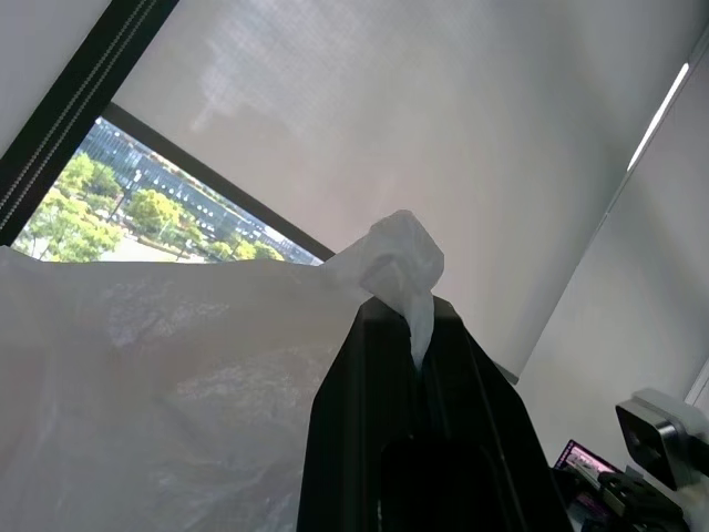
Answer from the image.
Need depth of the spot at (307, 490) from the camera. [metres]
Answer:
0.06 m
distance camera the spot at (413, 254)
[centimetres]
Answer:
9 cm
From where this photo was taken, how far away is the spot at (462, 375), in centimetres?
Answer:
7 cm
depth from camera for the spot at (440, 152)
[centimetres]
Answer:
99 cm
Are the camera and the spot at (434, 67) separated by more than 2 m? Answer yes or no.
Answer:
No
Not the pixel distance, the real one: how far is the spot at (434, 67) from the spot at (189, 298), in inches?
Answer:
37 in
